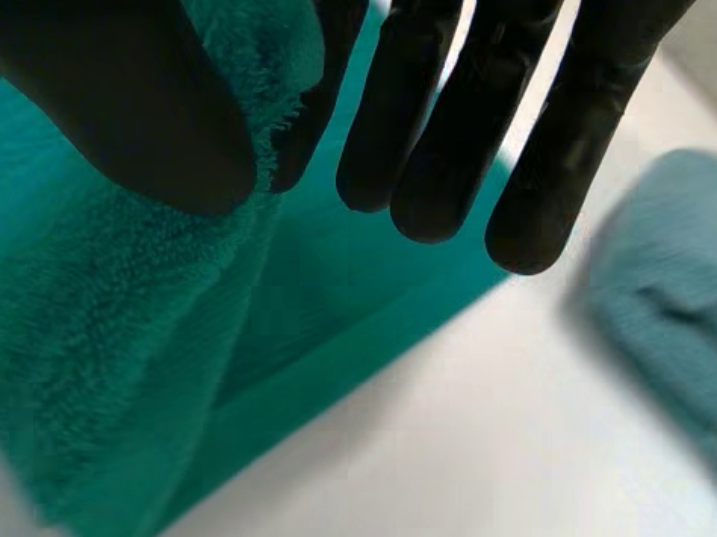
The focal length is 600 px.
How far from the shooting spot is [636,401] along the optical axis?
0.929ft

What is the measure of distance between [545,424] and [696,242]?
3.89 inches

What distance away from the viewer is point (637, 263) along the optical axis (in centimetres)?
24.4

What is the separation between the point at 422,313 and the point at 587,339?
9.1 centimetres

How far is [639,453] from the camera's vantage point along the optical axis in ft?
0.882

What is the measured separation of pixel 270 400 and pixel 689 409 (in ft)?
0.617

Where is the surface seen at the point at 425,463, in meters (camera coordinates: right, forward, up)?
(0.024, 0.219, -0.071)

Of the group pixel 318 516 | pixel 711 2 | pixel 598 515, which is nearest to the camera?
pixel 318 516

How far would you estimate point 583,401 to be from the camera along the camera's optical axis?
0.882 feet

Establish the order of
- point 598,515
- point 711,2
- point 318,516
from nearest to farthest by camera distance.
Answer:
point 318,516 < point 598,515 < point 711,2

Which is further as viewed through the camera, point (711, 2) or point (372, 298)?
point (711, 2)

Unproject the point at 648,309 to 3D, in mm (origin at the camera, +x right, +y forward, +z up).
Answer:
(119, 248, -17)

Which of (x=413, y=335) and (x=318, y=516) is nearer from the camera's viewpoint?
(x=318, y=516)

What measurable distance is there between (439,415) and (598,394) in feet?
0.294

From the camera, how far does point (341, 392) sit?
0.719 ft

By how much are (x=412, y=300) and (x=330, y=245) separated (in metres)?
0.042

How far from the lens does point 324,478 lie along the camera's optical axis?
198mm

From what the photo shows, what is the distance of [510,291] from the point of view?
11.17 inches

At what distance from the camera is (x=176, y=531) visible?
174mm

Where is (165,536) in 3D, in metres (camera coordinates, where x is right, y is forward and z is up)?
(-0.056, 0.172, -0.078)

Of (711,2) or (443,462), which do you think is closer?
(443,462)

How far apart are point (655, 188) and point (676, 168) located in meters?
0.046

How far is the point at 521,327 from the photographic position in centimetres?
27.4
